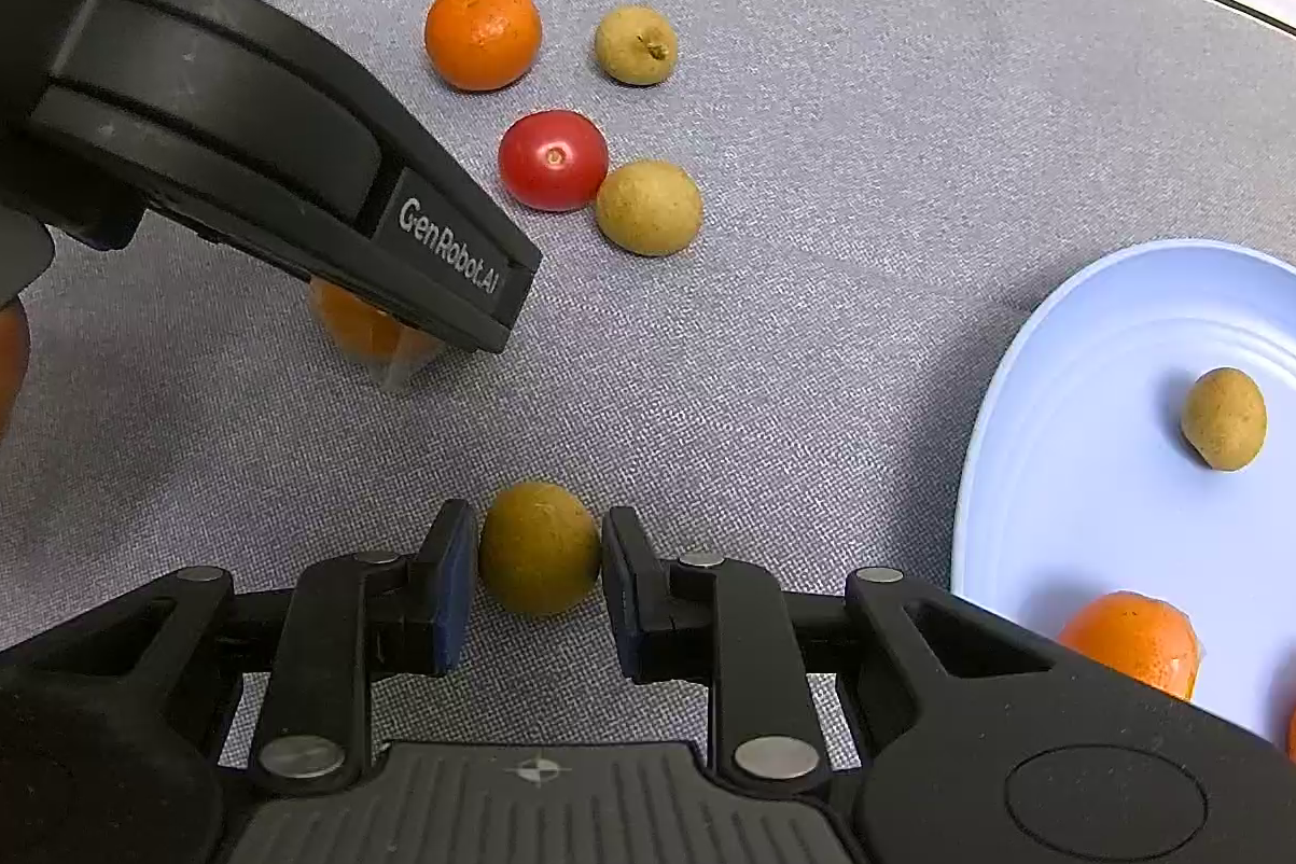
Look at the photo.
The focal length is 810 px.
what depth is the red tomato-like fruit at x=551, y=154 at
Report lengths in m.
0.217 m

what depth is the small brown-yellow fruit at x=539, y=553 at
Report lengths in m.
0.135 m

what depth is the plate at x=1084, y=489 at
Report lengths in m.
0.167 m

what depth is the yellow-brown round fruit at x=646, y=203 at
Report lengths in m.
0.210 m

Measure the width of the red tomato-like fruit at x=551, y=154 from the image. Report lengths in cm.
3.0 cm

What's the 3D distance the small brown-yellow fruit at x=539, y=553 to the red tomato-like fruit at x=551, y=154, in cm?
11.9 cm

